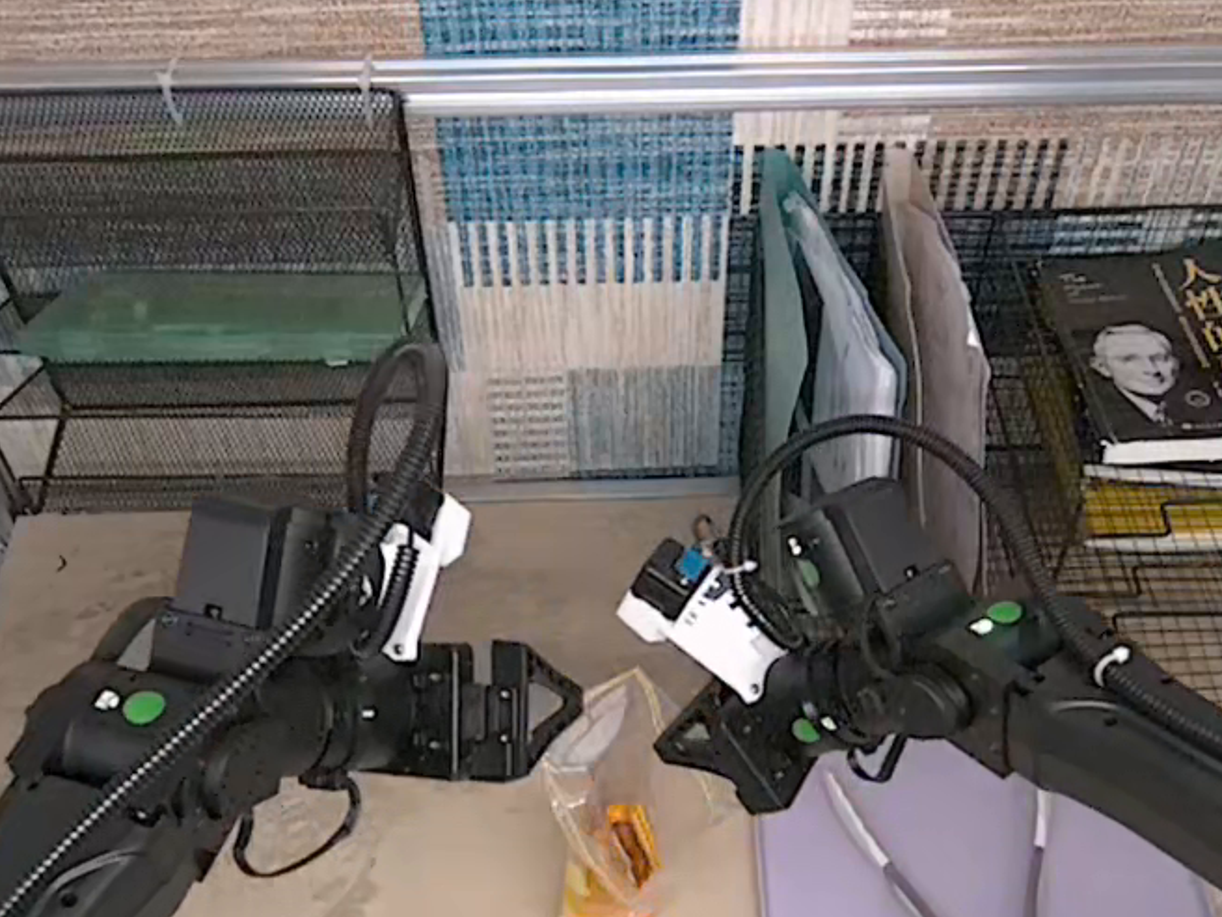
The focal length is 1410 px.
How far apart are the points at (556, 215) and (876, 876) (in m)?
0.54
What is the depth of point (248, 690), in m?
0.49
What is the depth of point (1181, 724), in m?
0.56
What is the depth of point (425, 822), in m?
1.02
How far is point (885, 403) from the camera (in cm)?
89.6
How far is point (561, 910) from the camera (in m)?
0.94
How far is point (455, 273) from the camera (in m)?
1.11
